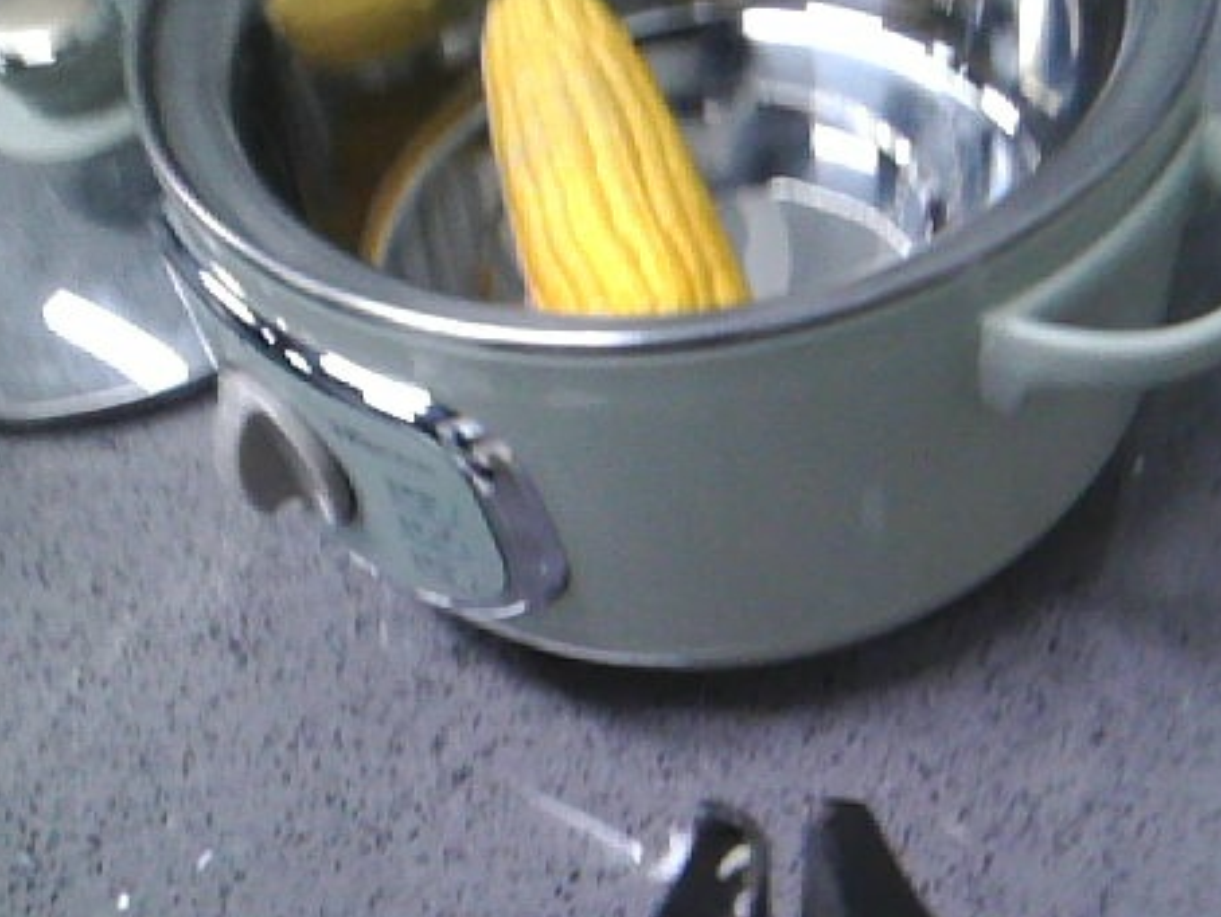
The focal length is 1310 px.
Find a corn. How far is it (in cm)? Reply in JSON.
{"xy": [593, 157], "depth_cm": 29.6}
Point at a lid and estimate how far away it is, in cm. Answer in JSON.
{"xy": [20, 229], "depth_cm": 44.6}
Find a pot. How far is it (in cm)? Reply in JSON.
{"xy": [786, 469], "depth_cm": 24.7}
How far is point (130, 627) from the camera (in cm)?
35.7
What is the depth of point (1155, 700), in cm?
32.8
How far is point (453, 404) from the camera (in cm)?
24.0
